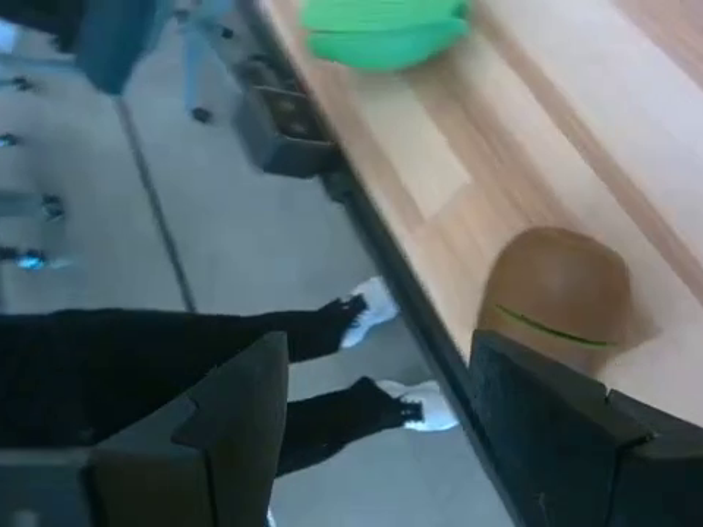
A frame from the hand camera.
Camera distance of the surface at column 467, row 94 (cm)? 23.7 centimeters
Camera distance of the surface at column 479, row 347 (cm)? 10.2 centimeters
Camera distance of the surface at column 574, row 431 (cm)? 6.9 centimeters
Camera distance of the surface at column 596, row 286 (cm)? 16.9 centimeters
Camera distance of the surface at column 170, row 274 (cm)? 215.6 centimeters
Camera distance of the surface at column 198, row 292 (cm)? 200.2 centimeters
